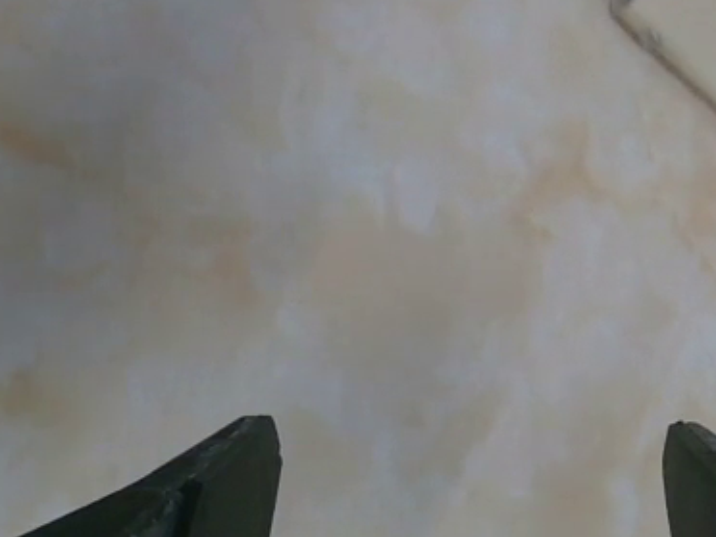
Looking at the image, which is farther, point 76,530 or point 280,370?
point 280,370

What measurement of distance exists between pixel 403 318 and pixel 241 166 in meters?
0.062

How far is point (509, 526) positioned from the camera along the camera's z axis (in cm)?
25.5

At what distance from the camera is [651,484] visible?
27.9 centimetres

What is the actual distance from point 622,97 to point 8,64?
0.615ft

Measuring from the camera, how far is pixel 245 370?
22.5cm

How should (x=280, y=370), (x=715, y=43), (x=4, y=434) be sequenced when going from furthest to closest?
(x=715, y=43), (x=280, y=370), (x=4, y=434)

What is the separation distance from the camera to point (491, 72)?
10.29 inches

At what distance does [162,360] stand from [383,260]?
0.221ft

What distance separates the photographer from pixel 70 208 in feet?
0.689

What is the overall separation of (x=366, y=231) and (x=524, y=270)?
56 millimetres

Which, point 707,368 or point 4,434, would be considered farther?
point 707,368

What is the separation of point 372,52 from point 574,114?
2.89 inches

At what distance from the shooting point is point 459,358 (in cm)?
25.1

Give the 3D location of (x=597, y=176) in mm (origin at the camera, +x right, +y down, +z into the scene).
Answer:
(81, -31, 276)

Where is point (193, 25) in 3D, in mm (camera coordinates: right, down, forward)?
(-41, -62, 225)

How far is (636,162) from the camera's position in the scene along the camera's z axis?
0.284 metres

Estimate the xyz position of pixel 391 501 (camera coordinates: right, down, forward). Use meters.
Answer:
(0.010, 0.068, 0.239)

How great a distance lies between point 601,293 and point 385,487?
0.099 m

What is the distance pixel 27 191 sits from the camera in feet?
0.678

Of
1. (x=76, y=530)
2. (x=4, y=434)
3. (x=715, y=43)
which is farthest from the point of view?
(x=715, y=43)

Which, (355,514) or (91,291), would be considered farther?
(355,514)

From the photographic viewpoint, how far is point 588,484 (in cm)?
26.8
